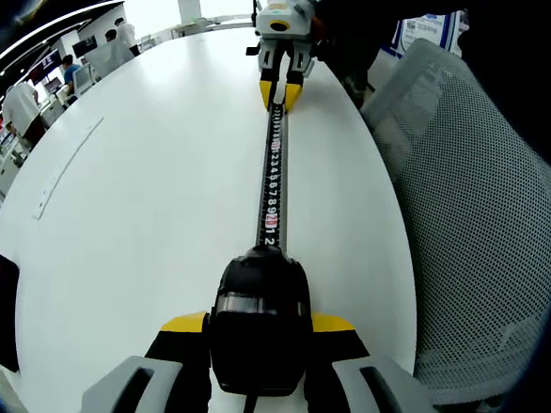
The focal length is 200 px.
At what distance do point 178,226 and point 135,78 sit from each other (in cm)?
82.6

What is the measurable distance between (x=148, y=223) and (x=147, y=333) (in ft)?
0.392

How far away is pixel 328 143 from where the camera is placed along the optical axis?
25.1cm

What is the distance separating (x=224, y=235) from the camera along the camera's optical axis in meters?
0.183

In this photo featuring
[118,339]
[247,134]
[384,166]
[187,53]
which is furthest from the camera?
[187,53]

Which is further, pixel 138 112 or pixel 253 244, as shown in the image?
pixel 138 112

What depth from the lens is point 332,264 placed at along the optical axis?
16.7cm

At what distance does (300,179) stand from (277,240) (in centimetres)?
7.7

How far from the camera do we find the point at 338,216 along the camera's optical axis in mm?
192

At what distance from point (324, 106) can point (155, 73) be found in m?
0.660

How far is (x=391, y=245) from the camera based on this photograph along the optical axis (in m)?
0.175

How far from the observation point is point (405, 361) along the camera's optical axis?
11.1cm

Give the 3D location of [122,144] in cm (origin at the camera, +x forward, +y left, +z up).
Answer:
(27.9, 28.2, 12.1)

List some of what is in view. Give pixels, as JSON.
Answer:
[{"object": "mesh chair", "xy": [475, 223]}]

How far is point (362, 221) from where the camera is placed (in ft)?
0.621

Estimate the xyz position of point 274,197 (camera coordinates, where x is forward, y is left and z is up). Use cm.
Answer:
(20.2, 0.1, 1.0)

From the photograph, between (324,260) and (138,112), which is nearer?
(324,260)

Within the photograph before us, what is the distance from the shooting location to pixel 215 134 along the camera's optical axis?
266 millimetres
